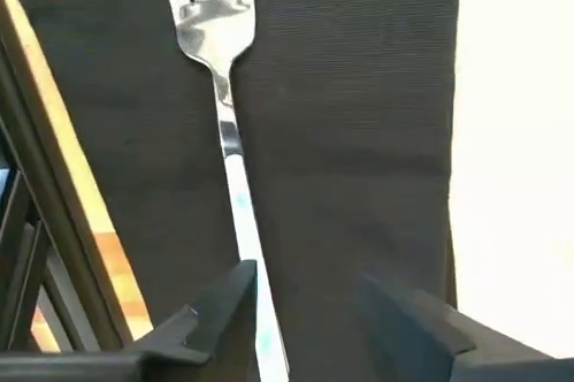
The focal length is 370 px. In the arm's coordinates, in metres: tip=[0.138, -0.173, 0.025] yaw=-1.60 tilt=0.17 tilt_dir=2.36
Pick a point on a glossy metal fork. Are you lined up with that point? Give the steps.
Glossy metal fork: at (236, 173)
Where the gripper would land: (310, 214)
Gap right in the picture: about -0.028 m
Gap up in the picture: about 0.016 m
Picture right, in the arm's axes = (cos(yaw), sin(yaw)) = (cos(-1.60), sin(-1.60)) = (-0.029, -1.000)
Picture up, in the arm's axes = (-sin(yaw), cos(yaw)) = (1.000, -0.029)
Move = gap right * picture right + gap up * picture up = -0.028 * (-0.029, -1.000) + 0.016 * (1.000, -0.029) = (0.017, 0.028) m
New position = tip + move = (0.138, -0.173) + (0.017, 0.028) = (0.155, -0.145) m
Distance to move = sqrt(0.017^2 + 0.028^2) = 0.033 m
Lined up (within 0.02 m)? 0.033 >= 0.02, so no
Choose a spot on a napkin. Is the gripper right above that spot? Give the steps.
Napkin: at (349, 150)
Where the gripper would land: (310, 214)
Gap right in the picture: about 0.012 m
Gap up in the picture: about 0.026 m
Picture right, in the arm's axes = (cos(yaw), sin(yaw)) = (cos(-1.60), sin(-1.60)) = (-0.029, -1.000)
Picture up, in the arm's axes = (-sin(yaw), cos(yaw)) = (1.000, -0.029)
Move = gap right * picture right + gap up * picture up = 0.012 * (-0.029, -1.000) + 0.026 * (1.000, -0.029) = (0.026, -0.013) m
New position = tip + move = (0.138, -0.173) + (0.026, -0.013) = (0.164, -0.186) m
Distance to move = sqrt(0.026^2 + (-0.013)^2) = 0.029 m
Lined up (within 0.02 m)? 0.029 >= 0.02, so no
